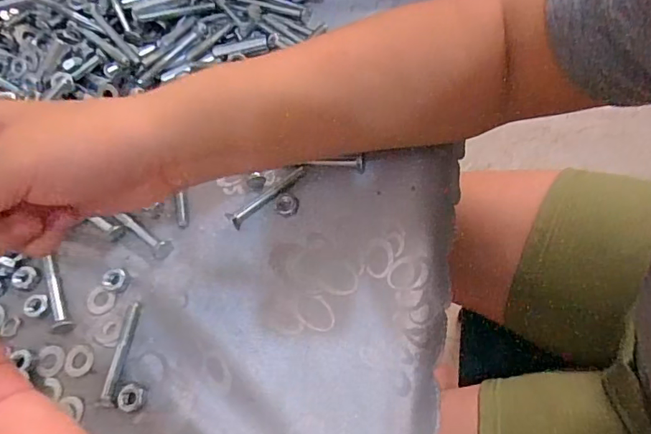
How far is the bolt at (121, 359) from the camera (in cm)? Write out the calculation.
Opposite edges: (136, 301), (105, 405)
True size ~ 5.8 cm
Apparent size = sqrt((136 - 105)**2 + (405 - 301)**2) = 109 px
Focal length ~ 480 px
Distance from the camera = focal length * true size / apparent size = 480 * 5.8 / 109 = 25.5 cm
